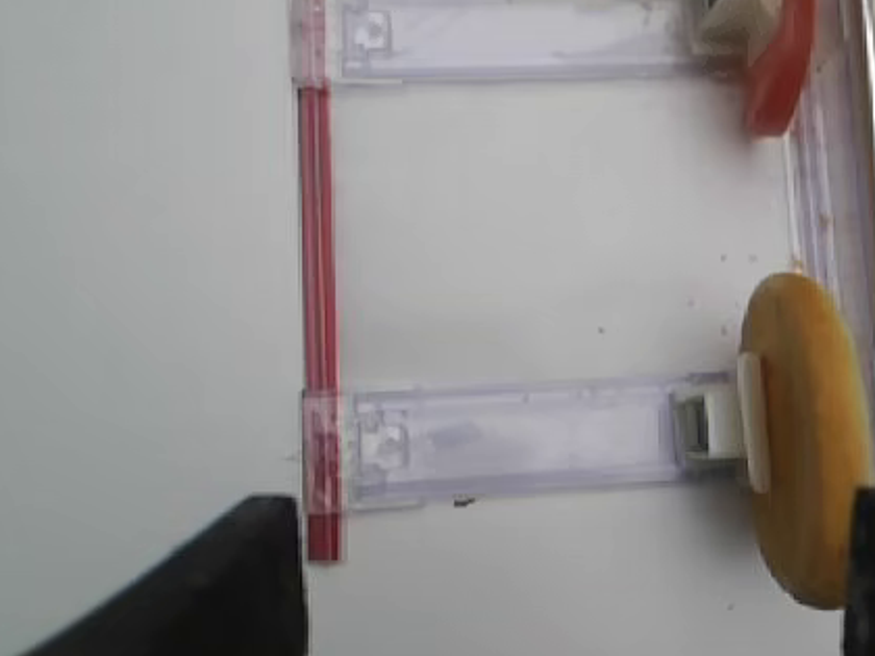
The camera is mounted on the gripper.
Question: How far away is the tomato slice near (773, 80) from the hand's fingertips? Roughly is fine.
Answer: The gap is 218 millimeters.

